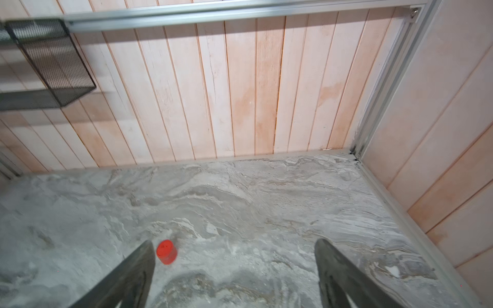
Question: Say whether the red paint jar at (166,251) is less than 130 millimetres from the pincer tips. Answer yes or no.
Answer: no

